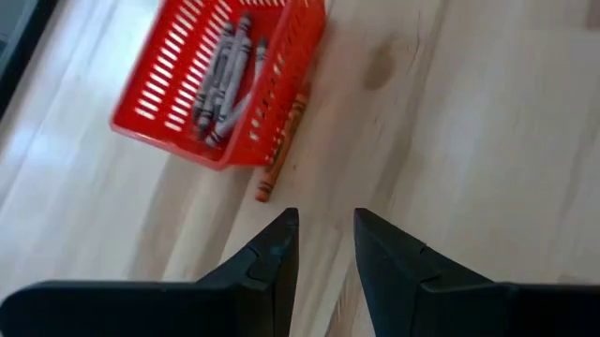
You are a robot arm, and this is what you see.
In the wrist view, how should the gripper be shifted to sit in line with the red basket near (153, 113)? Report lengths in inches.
left by 4.9, up by 0.7

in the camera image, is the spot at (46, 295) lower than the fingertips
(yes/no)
yes

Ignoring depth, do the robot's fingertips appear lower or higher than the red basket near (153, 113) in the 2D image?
lower

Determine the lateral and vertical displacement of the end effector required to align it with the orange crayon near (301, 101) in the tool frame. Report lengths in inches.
left by 0.4, up by 1.1

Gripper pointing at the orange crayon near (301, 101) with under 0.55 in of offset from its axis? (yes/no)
no

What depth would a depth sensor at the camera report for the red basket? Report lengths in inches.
9.1

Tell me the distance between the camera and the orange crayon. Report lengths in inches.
8.4

